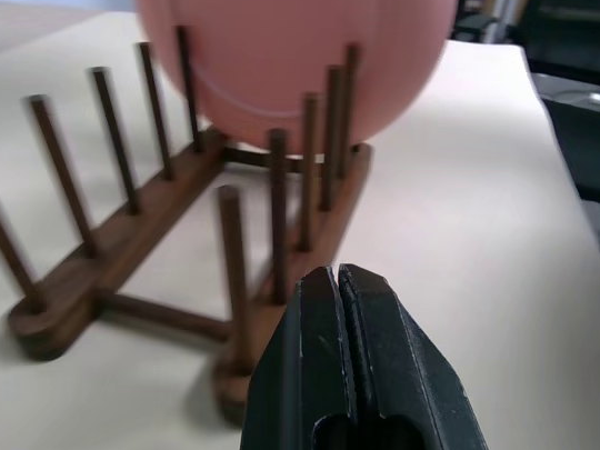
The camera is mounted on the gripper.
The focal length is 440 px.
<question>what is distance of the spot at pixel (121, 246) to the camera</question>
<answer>22.0 centimeters</answer>
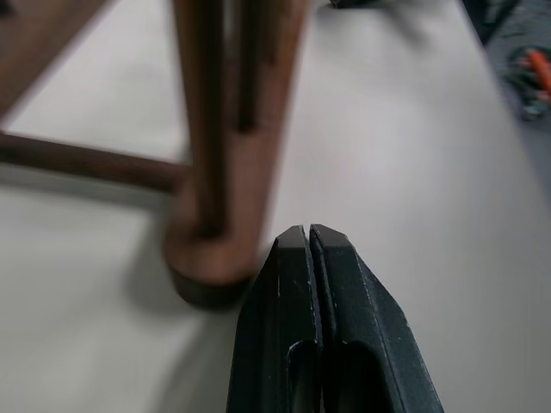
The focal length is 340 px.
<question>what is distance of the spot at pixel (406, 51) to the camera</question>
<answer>18.8 centimeters</answer>
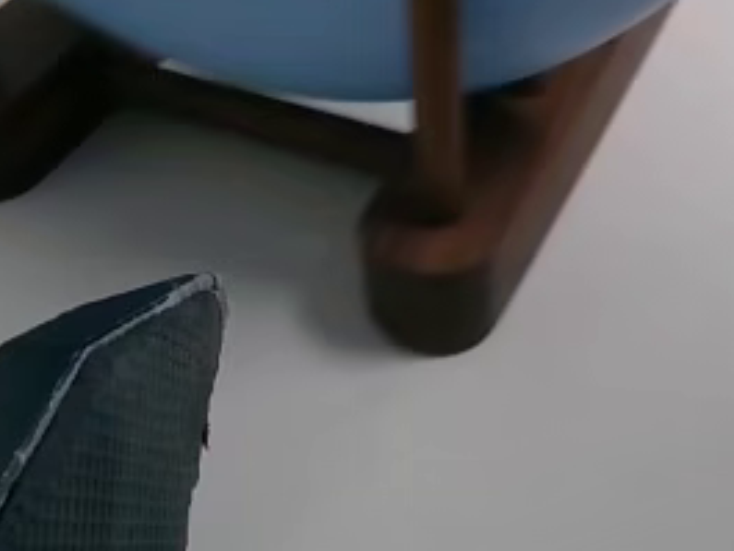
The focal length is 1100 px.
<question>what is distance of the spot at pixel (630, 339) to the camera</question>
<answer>18.1 centimeters</answer>
